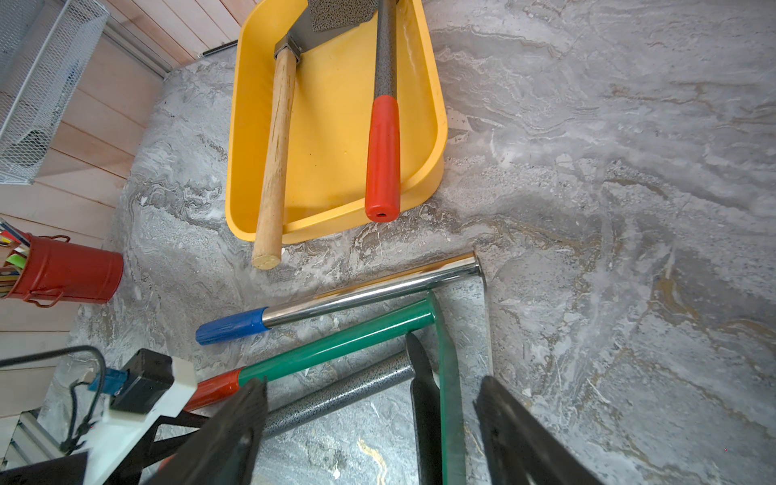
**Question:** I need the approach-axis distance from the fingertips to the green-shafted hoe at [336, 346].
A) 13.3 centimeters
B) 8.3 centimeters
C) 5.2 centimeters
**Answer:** A) 13.3 centimeters

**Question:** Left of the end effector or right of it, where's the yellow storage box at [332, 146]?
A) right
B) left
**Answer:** B) left

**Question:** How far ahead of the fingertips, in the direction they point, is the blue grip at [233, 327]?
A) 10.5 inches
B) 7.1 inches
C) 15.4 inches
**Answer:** B) 7.1 inches

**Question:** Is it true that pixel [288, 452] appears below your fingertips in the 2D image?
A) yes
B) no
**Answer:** A) yes

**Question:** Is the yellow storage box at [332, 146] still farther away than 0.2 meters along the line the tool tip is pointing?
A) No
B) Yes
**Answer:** B) Yes

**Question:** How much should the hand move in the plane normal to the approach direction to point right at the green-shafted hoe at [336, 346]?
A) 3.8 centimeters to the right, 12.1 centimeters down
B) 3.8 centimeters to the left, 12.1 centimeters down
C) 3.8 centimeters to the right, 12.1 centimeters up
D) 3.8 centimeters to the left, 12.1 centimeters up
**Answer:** B) 3.8 centimeters to the left, 12.1 centimeters down

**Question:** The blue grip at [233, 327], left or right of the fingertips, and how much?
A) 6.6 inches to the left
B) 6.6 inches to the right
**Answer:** A) 6.6 inches to the left

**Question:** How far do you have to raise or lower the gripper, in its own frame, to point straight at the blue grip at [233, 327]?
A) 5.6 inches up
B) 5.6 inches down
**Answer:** B) 5.6 inches down

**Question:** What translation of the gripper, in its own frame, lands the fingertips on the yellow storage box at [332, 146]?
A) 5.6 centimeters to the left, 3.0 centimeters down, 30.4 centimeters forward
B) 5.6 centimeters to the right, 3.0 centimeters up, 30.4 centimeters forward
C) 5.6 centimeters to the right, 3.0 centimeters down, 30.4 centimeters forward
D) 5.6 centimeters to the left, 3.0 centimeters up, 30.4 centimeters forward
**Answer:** D) 5.6 centimeters to the left, 3.0 centimeters up, 30.4 centimeters forward

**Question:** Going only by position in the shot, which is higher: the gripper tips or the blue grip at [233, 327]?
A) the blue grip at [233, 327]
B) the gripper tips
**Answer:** A) the blue grip at [233, 327]

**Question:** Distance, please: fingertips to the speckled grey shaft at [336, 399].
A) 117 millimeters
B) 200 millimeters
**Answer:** B) 200 millimeters

